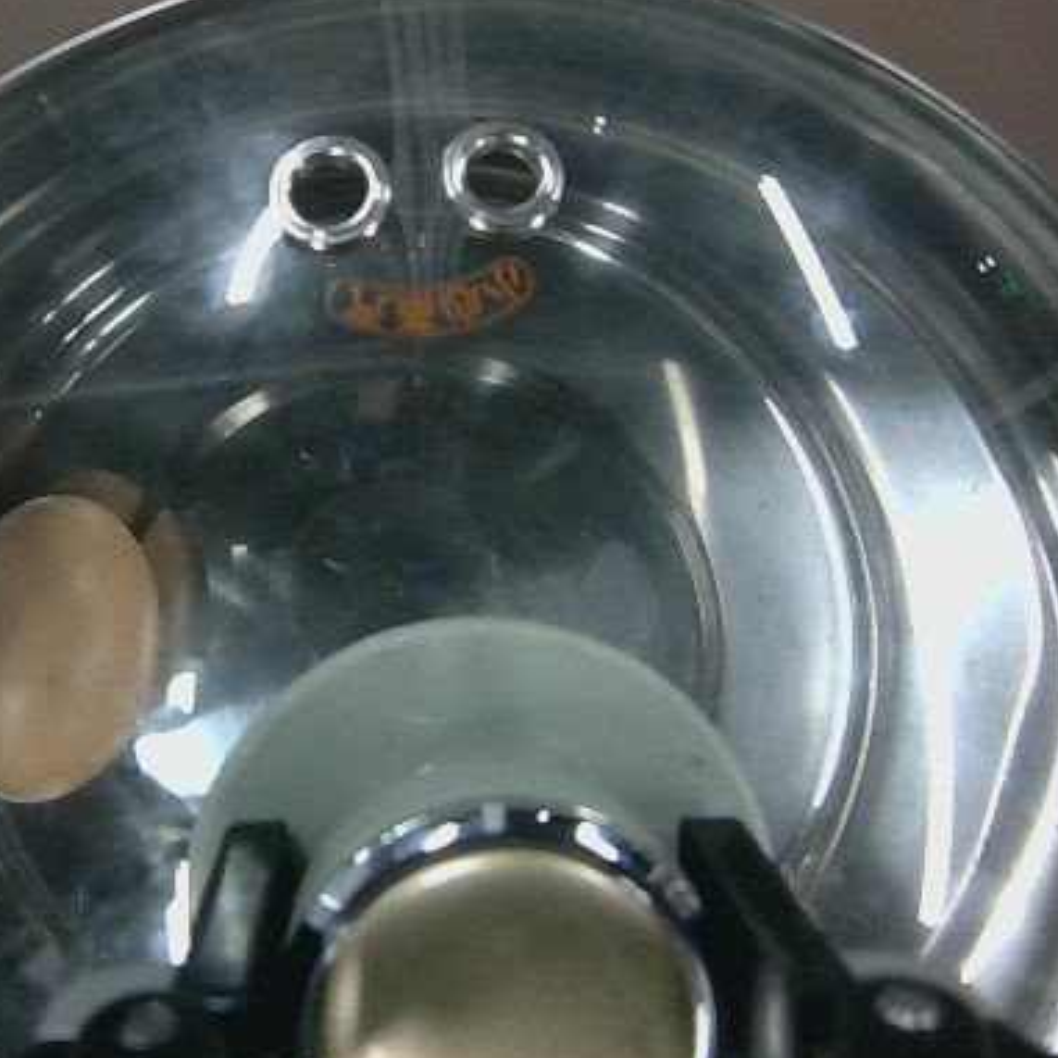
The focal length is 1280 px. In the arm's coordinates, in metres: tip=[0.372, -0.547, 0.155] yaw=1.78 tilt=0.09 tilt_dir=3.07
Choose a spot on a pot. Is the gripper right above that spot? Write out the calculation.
Pot: pixel (576, 298)
Where the gripper would land: (484, 899)
Error right in the picture ≈ 0.029 m
Error up in the picture ≈ 0.084 m
Picture right, in the arm's axes = (cos(yaw), sin(yaw)) = (cos(1.78), sin(1.78)) = (-0.208, 0.978)
Picture up, in the arm's axes = (-sin(yaw), cos(yaw)) = (-0.978, -0.208)
Move = error right × picture right + error up × picture up = 0.029 × (-0.208, 0.978) + 0.084 × (-0.978, -0.208) = (-0.088, 0.011) m
Target = tip + move = (0.372, -0.547) + (-0.088, 0.011) = (0.284, -0.536) m
Length of the move = √((-0.088)² + 0.011²) = 0.089 m
Lined up (within 0.02 m)? 0.089 ≥ 0.02, so no
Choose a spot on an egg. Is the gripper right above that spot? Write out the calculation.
Egg: pixel (43, 648)
Where the gripper would land: (484, 899)
Error right in the picture ≈ -0.074 m
Error up in the picture ≈ 0.019 m
Picture right, in the arm's axes = (cos(yaw), sin(yaw)) = (cos(1.78), sin(1.78)) = (-0.208, 0.978)
Picture up, in the arm's axes = (-sin(yaw), cos(yaw)) = (-0.978, -0.208)
Move = error right × picture right + error up × picture up = -0.074 × (-0.208, 0.978) + 0.019 × (-0.978, -0.208) = (-0.003, -0.076) m
Target = tip + move = (0.372, -0.547) + (-0.003, -0.076) = (0.369, -0.623) m
Length of the move = √((-0.003)² + (-0.076)²) = 0.076 m
Lined up (within 0.02 m)? 0.076 ≥ 0.02, so no
